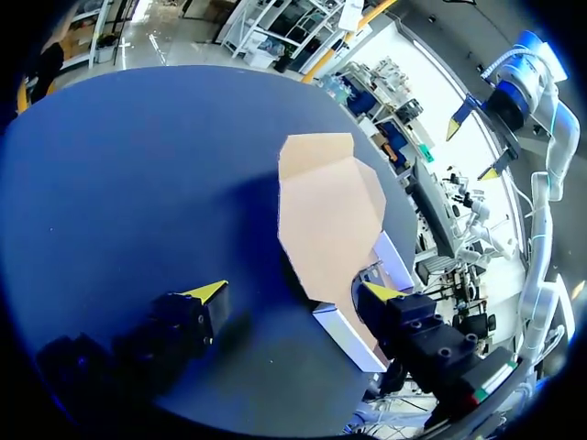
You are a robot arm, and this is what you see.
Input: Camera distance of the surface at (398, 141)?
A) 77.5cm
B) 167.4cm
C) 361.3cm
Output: C
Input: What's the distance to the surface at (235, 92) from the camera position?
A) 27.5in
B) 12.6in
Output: B
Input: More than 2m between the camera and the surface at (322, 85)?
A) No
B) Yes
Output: B
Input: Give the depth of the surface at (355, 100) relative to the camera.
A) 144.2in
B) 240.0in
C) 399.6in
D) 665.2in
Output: A
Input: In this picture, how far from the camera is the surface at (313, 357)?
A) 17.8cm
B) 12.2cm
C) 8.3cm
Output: A
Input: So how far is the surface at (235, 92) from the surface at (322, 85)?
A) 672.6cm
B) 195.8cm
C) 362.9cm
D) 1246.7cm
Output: C
